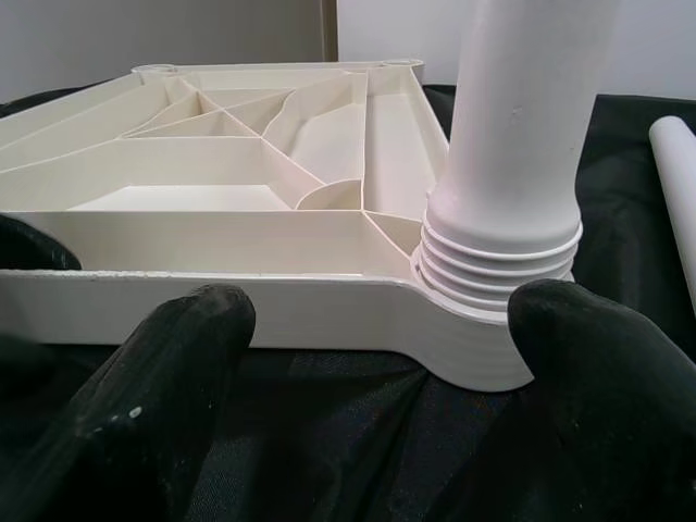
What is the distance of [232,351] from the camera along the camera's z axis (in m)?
0.083

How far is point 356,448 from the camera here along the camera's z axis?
12.9 cm

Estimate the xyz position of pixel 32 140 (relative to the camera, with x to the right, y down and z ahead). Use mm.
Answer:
(-196, -70, 276)

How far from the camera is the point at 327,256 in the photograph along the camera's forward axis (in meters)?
0.184

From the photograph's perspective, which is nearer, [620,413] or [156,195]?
[620,413]

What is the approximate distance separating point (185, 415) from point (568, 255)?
109mm

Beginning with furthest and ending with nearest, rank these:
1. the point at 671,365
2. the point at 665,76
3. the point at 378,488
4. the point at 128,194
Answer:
the point at 665,76
the point at 128,194
the point at 378,488
the point at 671,365

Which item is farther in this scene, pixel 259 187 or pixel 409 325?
pixel 259 187

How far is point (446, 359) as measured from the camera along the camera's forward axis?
0.143 m

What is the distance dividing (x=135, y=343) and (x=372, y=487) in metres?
0.081

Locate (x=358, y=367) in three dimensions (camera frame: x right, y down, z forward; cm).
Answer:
(0.5, 4.1, 15.6)

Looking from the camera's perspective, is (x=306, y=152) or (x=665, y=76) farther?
(x=665, y=76)

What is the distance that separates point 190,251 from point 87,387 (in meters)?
0.129

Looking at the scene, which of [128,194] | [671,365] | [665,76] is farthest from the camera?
[665,76]

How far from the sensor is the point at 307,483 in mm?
119

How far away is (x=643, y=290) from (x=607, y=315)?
0.143 metres

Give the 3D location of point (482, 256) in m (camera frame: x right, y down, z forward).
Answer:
(0.039, 0.001, 0.123)

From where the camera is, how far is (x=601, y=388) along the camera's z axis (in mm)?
67

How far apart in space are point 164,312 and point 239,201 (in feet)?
0.640

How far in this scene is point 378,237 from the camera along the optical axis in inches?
6.73

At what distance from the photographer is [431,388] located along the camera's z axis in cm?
14.5

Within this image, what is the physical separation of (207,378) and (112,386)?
0.015 metres

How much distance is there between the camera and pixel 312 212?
17.6cm
